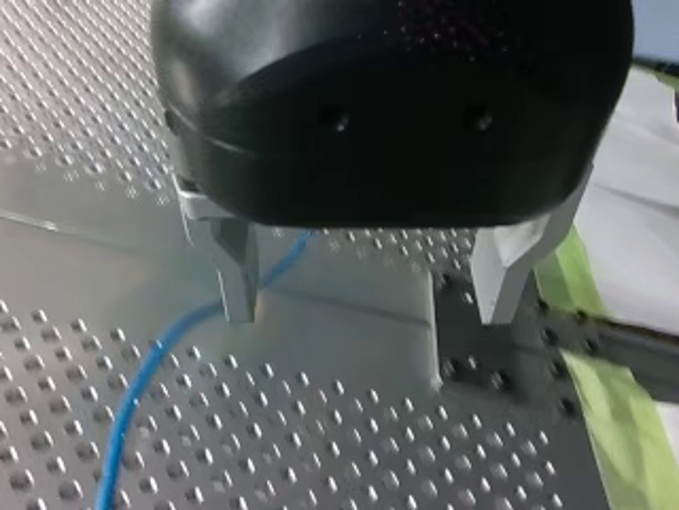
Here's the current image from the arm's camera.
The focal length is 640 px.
the spot at pixel (274, 415) camera distance (m): 0.322
the spot at pixel (474, 309) camera distance (m): 0.429
3D dist the spot at pixel (332, 315) to the spot at pixel (442, 379) (m): 0.075
the spot at pixel (442, 379) camera depth (m): 0.372
the spot at pixel (669, 166) depth from viewpoint (m): 0.750
3D distance between the spot at pixel (669, 166) and the spot at pixel (474, 309) (m): 0.450
sensor-to-spot at pixel (491, 398) distance (m): 0.374
the spot at pixel (332, 315) camera range (m): 0.391
